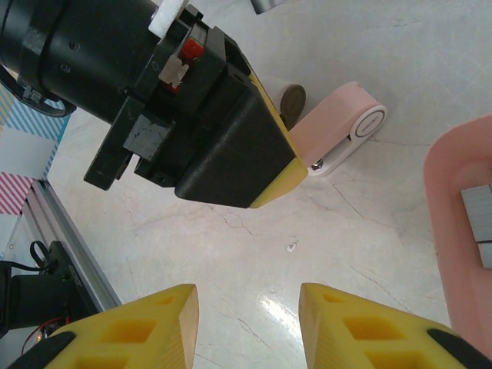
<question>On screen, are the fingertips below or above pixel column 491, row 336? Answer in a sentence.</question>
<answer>The fingertips appear above pixel column 491, row 336 in the picture.</answer>
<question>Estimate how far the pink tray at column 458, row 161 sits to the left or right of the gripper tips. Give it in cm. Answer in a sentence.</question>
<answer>In the left-right direction, the pink tray at column 458, row 161 is displaced from the claw by 10.8 centimeters right.</answer>
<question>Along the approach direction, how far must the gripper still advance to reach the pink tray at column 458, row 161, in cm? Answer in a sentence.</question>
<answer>The gripper's remaining advance to be level with the pink tray at column 458, row 161 is 7.5 centimeters.</answer>
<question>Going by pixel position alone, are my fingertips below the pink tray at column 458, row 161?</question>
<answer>Yes.</answer>
